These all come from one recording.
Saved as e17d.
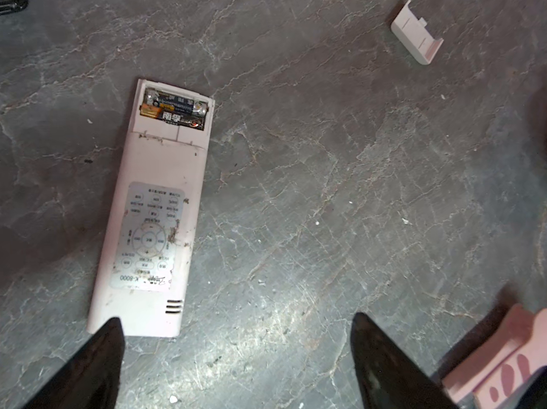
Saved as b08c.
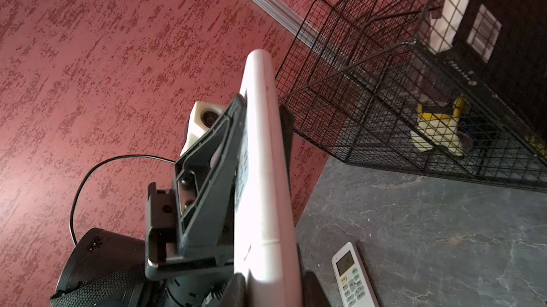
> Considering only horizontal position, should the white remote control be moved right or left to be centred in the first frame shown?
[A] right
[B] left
[A]
